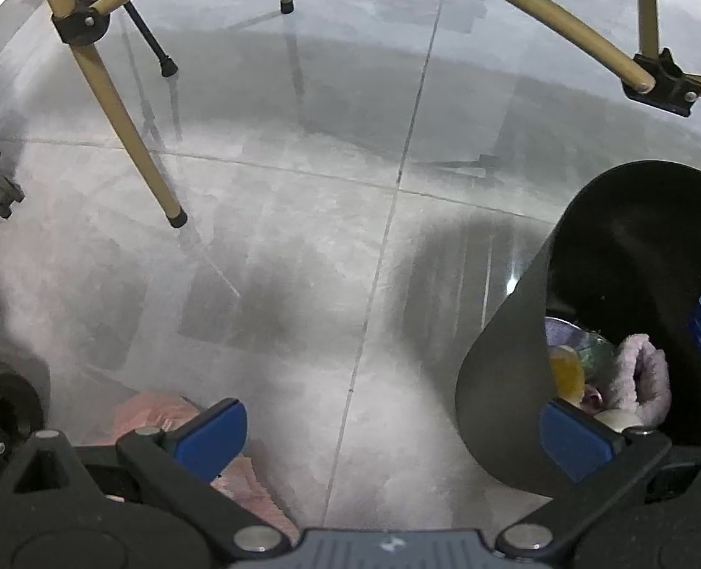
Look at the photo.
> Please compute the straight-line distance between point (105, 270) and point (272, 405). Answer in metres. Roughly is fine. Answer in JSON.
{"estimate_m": 0.27}
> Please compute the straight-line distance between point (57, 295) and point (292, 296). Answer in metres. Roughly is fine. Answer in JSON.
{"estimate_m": 0.31}
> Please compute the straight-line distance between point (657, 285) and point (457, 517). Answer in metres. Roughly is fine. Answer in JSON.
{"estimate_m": 0.29}
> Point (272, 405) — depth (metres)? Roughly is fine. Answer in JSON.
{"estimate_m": 0.45}
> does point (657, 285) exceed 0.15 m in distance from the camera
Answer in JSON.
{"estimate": true}
